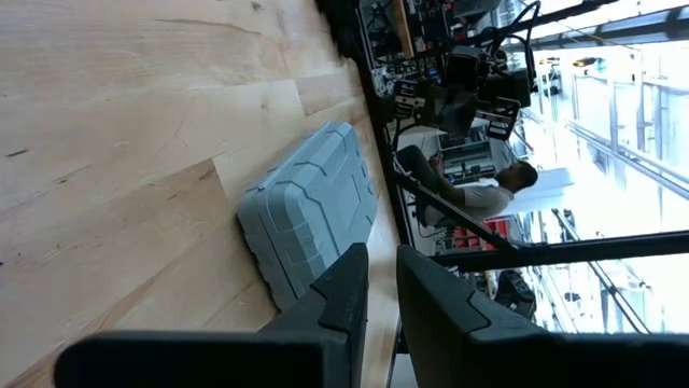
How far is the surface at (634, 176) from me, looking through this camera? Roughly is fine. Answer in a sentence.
From the viewpoint of this photo, the surface at (634, 176) is 320 cm away.

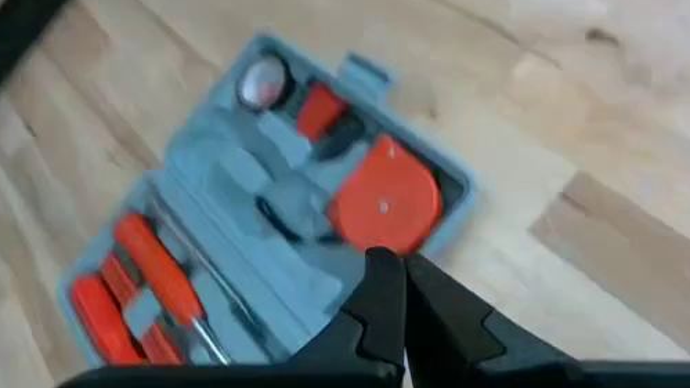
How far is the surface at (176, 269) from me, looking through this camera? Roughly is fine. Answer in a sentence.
From the viewpoint of this photo, the surface at (176, 269) is 30 cm away.

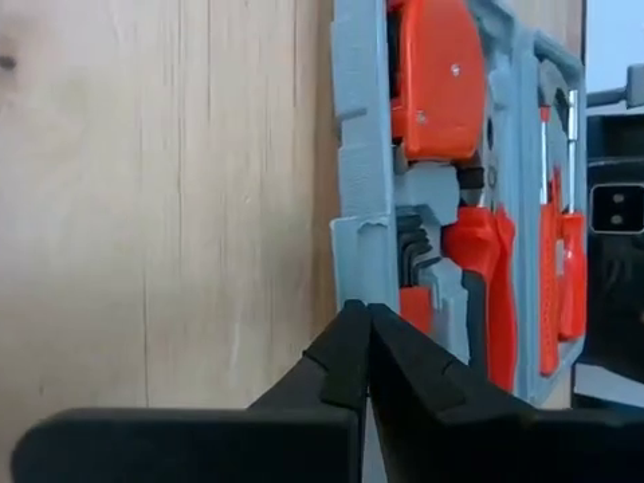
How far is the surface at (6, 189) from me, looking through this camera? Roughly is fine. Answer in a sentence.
From the viewpoint of this photo, the surface at (6, 189) is 8 cm away.

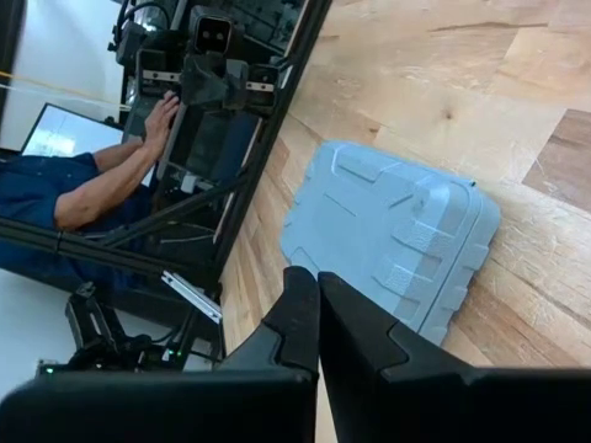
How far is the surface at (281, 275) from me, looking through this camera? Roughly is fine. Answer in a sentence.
From the viewpoint of this photo, the surface at (281, 275) is 50 cm away.

